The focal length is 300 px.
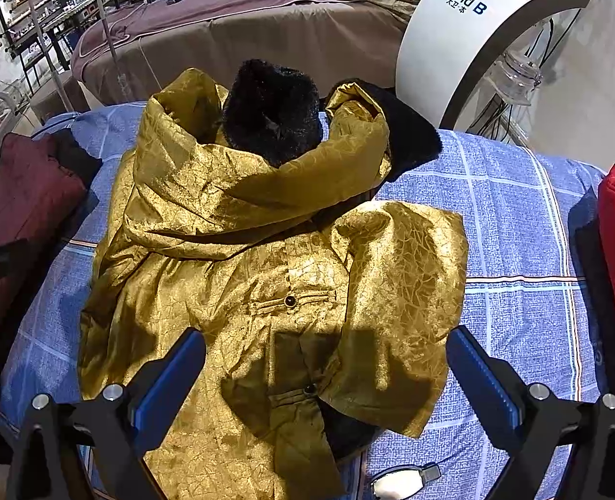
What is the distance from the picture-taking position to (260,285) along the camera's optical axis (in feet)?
0.961

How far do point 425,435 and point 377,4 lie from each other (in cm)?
127.9

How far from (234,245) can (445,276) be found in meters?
0.226

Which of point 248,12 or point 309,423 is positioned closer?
point 309,423

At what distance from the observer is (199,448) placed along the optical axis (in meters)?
0.236

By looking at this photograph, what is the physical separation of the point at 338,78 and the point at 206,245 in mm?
1092

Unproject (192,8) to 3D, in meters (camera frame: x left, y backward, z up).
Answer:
(0.507, -0.879, 1.013)

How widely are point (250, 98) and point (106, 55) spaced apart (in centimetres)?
106.2

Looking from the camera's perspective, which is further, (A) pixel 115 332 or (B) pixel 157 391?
(A) pixel 115 332

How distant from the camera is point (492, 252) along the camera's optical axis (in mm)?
341

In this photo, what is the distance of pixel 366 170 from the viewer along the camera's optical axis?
298mm

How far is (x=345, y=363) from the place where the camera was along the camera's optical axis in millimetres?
255

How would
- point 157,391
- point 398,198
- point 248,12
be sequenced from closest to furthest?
1. point 157,391
2. point 398,198
3. point 248,12

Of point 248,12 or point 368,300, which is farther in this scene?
point 248,12

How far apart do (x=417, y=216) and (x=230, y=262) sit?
0.710 ft

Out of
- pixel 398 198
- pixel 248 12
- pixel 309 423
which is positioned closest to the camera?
pixel 309 423

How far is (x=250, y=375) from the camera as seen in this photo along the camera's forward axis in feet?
0.876

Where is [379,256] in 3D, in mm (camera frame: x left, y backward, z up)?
(-72, -291, -6)

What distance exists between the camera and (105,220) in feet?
1.222

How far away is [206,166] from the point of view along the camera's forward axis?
0.209 m

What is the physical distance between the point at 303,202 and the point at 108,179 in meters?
0.355

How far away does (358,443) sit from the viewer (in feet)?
0.802

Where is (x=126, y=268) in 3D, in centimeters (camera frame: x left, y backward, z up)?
(19.5, -27.7, -2.1)
